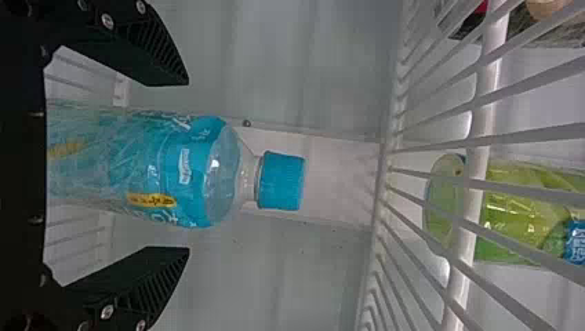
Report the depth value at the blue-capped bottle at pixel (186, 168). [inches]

5.5 inches

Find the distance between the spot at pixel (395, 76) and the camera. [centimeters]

28.9 centimeters

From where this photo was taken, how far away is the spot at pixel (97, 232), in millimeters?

310 millimeters

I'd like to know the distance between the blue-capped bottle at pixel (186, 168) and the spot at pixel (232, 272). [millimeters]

221 millimeters

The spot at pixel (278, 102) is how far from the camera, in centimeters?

31.6 centimeters

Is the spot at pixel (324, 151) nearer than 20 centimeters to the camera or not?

Nope

